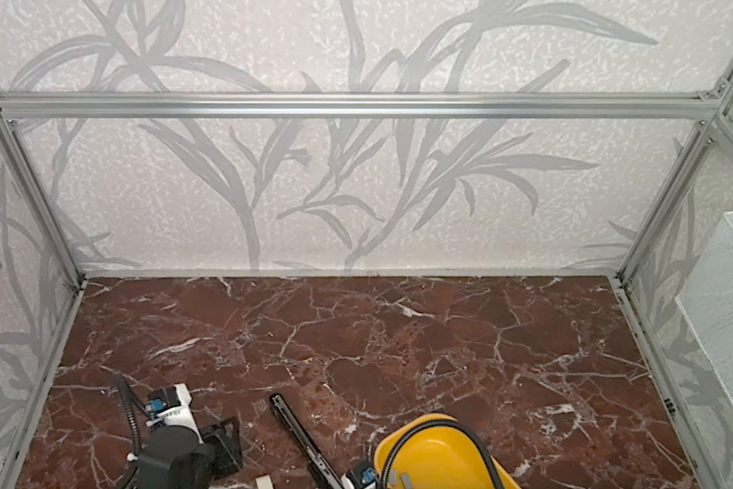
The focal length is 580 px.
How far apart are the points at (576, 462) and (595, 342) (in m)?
0.277
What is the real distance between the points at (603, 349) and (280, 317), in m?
0.632
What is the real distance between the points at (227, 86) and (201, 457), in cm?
60.3
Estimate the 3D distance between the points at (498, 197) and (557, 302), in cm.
25.2
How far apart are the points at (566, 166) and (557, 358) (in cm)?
36.0
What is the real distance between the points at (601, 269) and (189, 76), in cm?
93.6
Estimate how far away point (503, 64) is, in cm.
93.6
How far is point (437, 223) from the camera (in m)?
1.193
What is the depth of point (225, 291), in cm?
122.0
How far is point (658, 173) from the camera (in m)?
1.097
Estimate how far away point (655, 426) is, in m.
1.019
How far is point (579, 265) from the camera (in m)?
1.284
